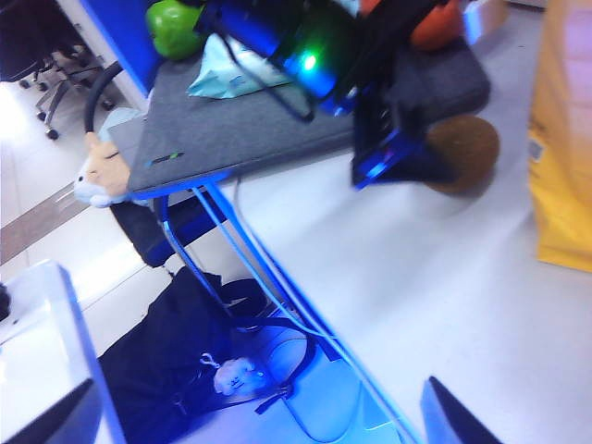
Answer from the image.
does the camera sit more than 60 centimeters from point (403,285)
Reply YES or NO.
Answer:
NO.
